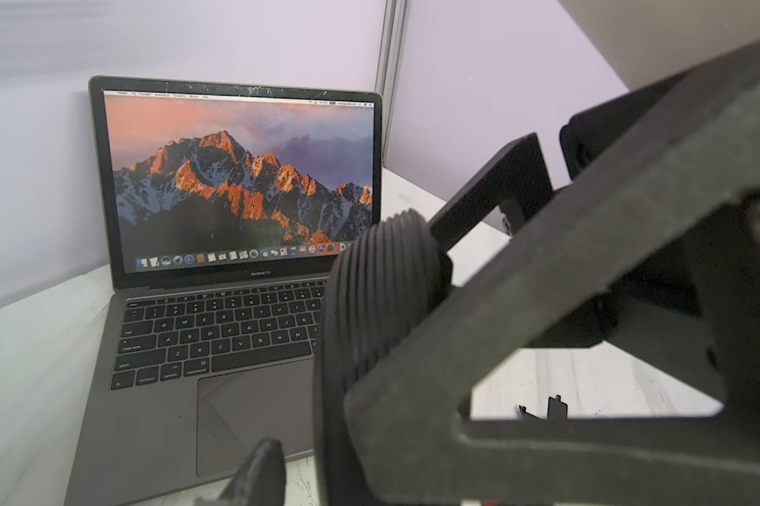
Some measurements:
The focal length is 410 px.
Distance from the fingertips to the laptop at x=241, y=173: 42 centimetres.
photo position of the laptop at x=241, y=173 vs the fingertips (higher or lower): Higher.
